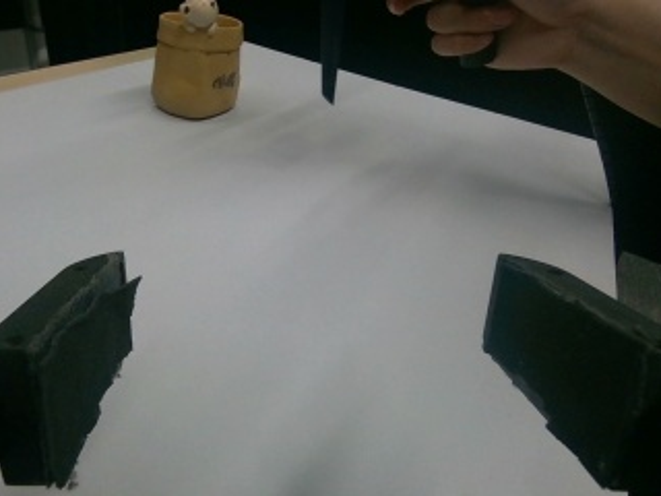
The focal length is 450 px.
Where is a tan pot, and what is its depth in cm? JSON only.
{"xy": [197, 77], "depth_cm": 38.5}
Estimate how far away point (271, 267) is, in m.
0.258
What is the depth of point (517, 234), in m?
0.322
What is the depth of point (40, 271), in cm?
23.1
